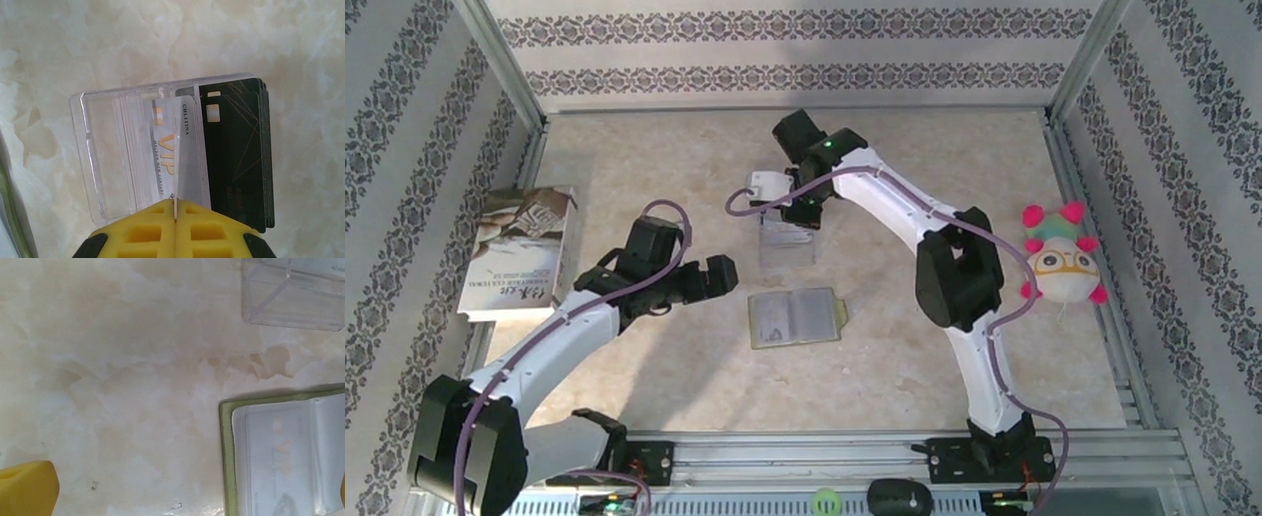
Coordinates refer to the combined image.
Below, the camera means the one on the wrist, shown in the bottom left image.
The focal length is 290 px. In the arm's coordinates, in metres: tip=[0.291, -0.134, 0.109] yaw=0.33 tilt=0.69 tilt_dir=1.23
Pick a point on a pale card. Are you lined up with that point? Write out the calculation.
Pale card: pixel (278, 472)
Going straight down, the gripper lands at: (129, 436)
Error right in the image ≈ 0.109 m
Error up in the image ≈ -0.032 m
Image right, in the arm's axes = (cos(yaw), sin(yaw)) = (cos(0.33), sin(0.33)) = (0.946, 0.324)
Image up, in the arm's axes = (-sin(yaw), cos(yaw)) = (-0.324, 0.946)
Move = error right × image right + error up × image up = 0.109 × (0.946, 0.324) + (-0.032) × (-0.324, 0.946) = (0.113, 0.005) m
Target = tip + move = (0.291, -0.134) + (0.113, 0.005) = (0.404, -0.129) m
Length of the move = √(0.113² + 0.005²) = 0.113 m
Lined up (within 0.02 m)? 0.113 ≥ 0.02, so no
